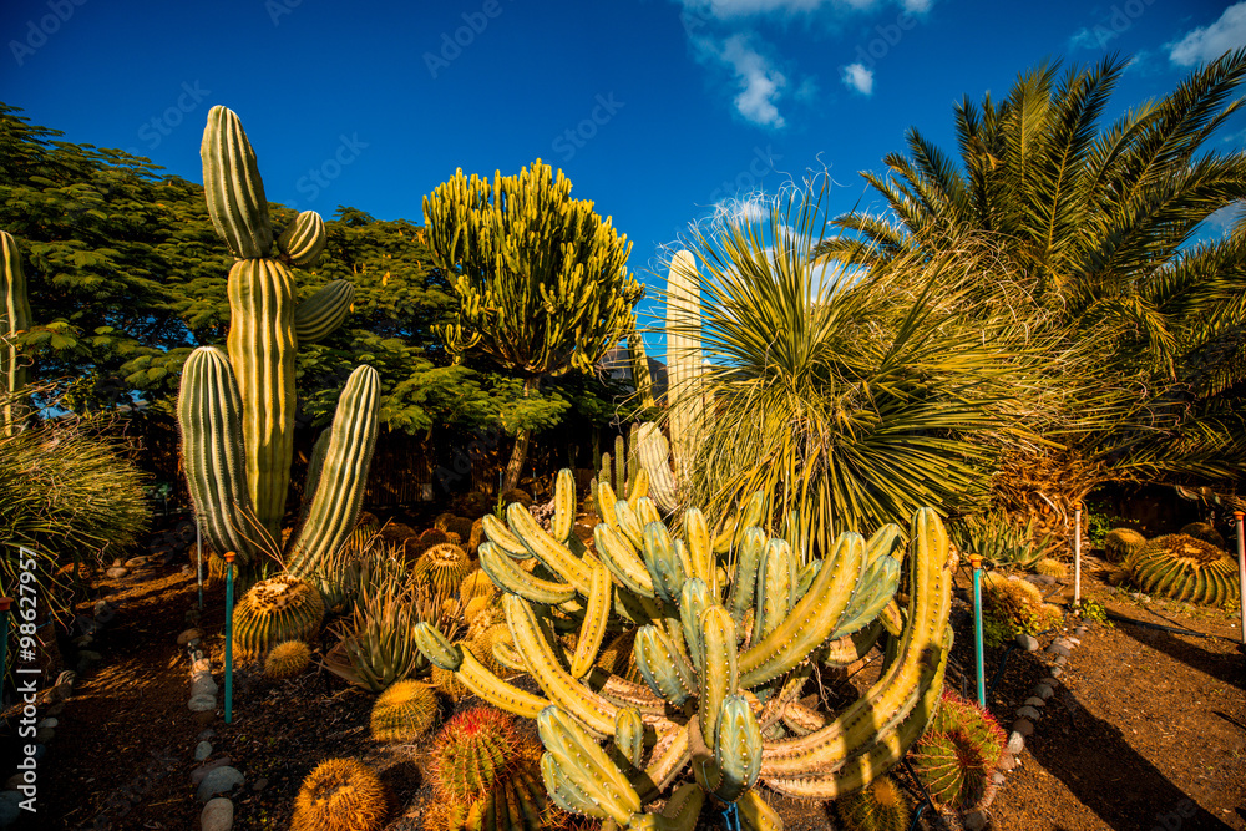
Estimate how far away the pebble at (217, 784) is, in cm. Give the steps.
Endpoints: (196, 797), (244, 776)
Physical size ≈ 27.0 cm
Apparent size = √((244 - 196)² + (797 - 776)²) = 52 px
Focal length ≈ 530 px
Depth = focal length × physical size / apparent size = 530 × 27.0 / 52 = 275.2 cm
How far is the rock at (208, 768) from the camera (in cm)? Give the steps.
Endpoints: (191, 781), (229, 757)
Physical size ≈ 24.0 cm
Apparent size = √((229 - 191)² + (781 - 757)²) = 45 px
Depth = focal length × physical size / apparent size = 530 × 24.0 / 45 = 282.7 cm
